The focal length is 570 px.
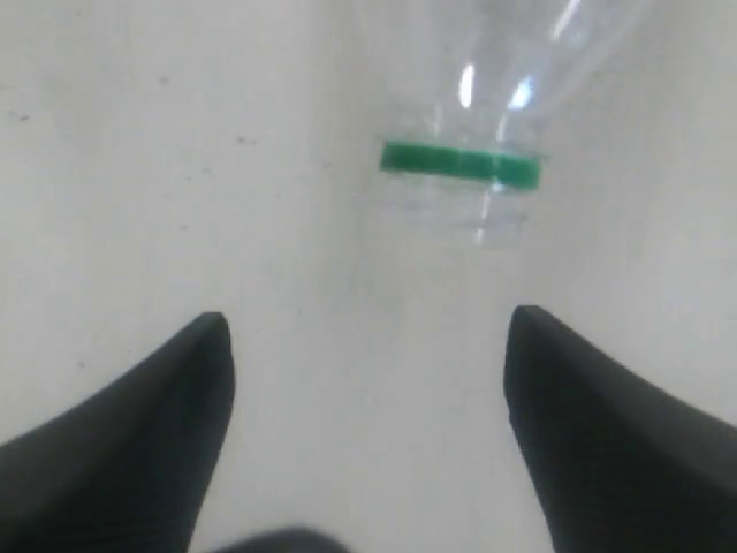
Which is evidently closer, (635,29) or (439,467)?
(635,29)

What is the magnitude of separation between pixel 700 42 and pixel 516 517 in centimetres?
13.2

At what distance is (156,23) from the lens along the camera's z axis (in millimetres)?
148

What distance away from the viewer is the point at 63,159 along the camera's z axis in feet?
0.518

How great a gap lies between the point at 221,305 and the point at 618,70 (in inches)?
4.70

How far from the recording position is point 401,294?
6.06 inches

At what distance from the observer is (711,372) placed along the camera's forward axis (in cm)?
14.8

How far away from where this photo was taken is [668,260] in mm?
144

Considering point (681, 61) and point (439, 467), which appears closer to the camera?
point (681, 61)

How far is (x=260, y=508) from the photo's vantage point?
17.1cm

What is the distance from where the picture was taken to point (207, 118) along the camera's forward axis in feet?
0.496

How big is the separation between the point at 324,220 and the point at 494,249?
0.150 ft

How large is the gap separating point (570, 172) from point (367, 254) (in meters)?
0.056

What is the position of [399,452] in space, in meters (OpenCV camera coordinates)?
(0.009, 0.057, 0.162)

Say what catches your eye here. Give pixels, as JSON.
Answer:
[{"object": "green ring", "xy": [461, 160]}]

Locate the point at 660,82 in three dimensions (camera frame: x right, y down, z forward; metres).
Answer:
(0.070, -0.040, 0.136)

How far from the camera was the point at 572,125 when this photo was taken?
0.141 metres
